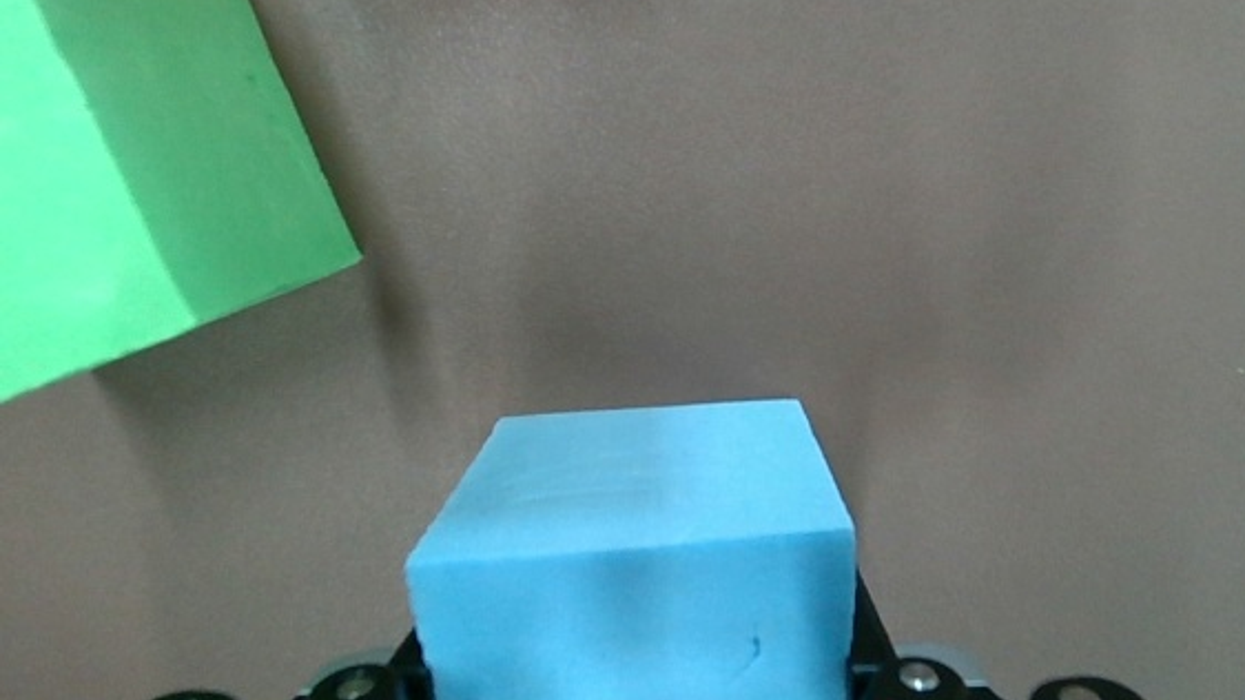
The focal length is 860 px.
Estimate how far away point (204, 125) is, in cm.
12.7
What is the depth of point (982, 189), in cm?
16.8
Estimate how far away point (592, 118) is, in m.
0.163
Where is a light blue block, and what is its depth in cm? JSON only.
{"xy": [632, 581], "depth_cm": 11.3}
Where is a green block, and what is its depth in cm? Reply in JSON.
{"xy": [165, 193], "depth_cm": 11.1}
